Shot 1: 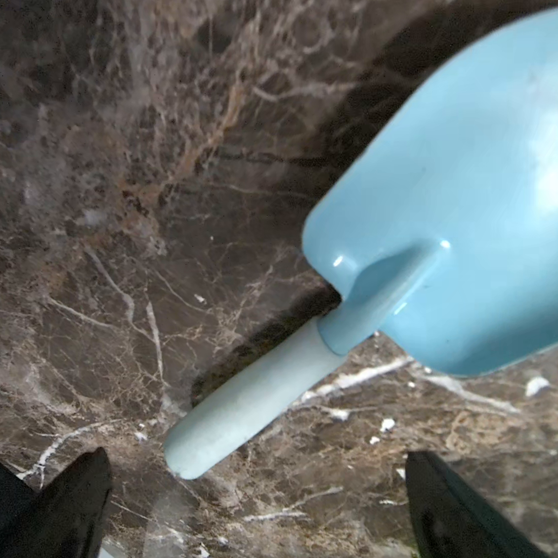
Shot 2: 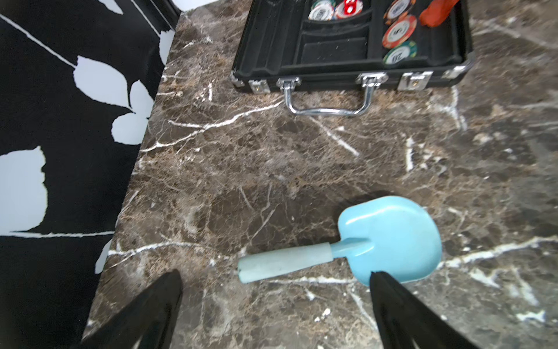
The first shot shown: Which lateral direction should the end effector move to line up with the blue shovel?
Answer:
right
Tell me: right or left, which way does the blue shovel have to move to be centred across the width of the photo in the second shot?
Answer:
left
